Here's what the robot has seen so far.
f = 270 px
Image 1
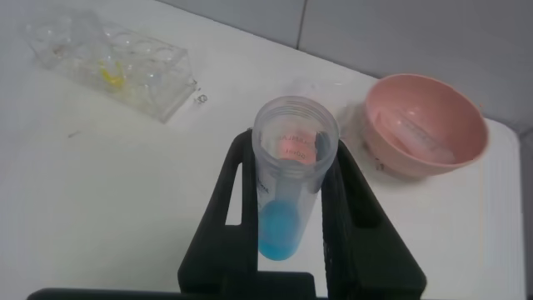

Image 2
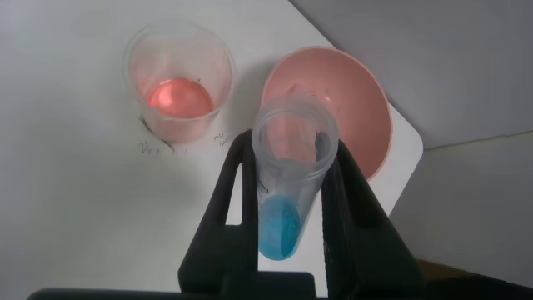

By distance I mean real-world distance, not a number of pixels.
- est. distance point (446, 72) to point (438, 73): 9 millimeters
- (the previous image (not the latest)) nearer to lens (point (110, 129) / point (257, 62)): point (110, 129)
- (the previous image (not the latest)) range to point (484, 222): 339 millimeters
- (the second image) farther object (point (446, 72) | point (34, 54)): point (446, 72)
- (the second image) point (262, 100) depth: 251 millimeters
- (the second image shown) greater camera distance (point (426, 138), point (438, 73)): point (426, 138)
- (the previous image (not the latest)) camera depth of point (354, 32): 434 millimeters
